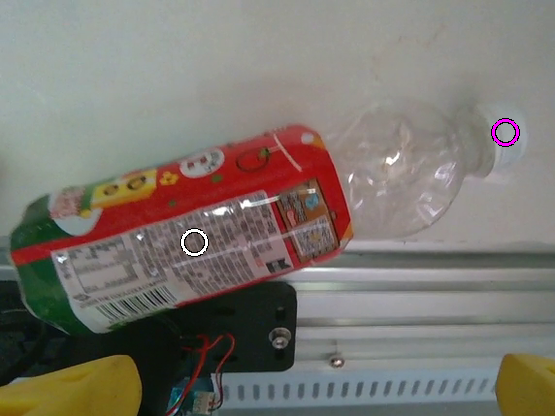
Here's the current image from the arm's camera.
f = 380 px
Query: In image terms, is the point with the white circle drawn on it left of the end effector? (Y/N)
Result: Y
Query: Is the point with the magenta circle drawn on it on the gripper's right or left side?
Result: My answer: right.
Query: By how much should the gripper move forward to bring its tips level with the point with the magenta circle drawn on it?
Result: 93 mm ahead.
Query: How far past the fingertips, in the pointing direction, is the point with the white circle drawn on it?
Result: Estimated 48 mm.
